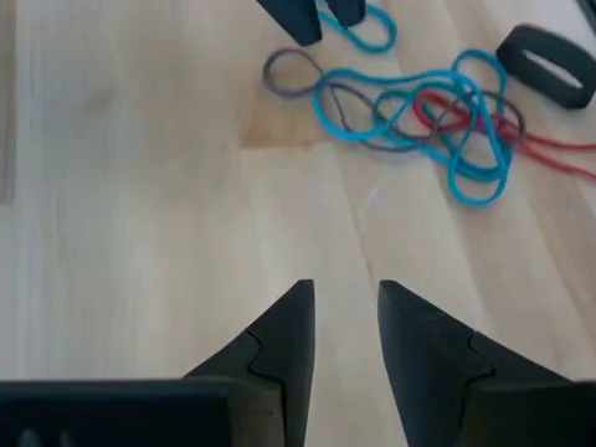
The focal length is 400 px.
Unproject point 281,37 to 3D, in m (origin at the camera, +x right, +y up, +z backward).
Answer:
(-0.008, 0.094, -0.204)

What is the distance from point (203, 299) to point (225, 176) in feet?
0.172

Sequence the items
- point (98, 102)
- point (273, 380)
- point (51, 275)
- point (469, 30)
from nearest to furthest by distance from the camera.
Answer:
1. point (273, 380)
2. point (51, 275)
3. point (98, 102)
4. point (469, 30)

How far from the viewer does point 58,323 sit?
0.143 metres

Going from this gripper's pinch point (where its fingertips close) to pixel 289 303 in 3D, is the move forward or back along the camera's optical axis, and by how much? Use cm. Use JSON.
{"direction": "back", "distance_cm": 2.0}

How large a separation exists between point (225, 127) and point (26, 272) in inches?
3.76

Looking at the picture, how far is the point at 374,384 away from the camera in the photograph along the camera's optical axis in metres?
0.150

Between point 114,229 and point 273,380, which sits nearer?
point 273,380

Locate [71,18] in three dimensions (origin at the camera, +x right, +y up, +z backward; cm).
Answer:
(-10.5, 9.5, -18.9)

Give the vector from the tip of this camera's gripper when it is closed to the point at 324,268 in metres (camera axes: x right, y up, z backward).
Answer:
(-0.003, 0.002, -0.055)

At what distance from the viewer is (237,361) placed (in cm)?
6.3

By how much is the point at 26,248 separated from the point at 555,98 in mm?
261

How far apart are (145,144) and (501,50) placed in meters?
0.189

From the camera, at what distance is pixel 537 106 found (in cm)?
21.4

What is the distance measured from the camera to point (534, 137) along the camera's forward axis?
0.673ft

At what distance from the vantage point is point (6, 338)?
0.139 m

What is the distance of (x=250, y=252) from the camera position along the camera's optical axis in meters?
0.162

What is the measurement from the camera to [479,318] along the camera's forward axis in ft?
0.545

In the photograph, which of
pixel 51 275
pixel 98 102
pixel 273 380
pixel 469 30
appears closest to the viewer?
pixel 273 380

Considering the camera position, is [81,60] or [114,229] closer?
[114,229]

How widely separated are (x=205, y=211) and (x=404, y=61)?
0.132 m

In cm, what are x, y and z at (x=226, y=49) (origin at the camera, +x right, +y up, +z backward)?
(-3.5, 8.4, -19.6)

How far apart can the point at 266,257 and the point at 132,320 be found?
54mm

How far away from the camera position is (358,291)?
163 millimetres

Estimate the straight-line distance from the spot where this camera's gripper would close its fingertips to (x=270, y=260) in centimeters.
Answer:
5.9

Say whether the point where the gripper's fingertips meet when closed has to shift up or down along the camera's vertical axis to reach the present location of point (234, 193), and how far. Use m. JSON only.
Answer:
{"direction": "up", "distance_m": 0.033}

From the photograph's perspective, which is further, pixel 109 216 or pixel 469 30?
pixel 469 30
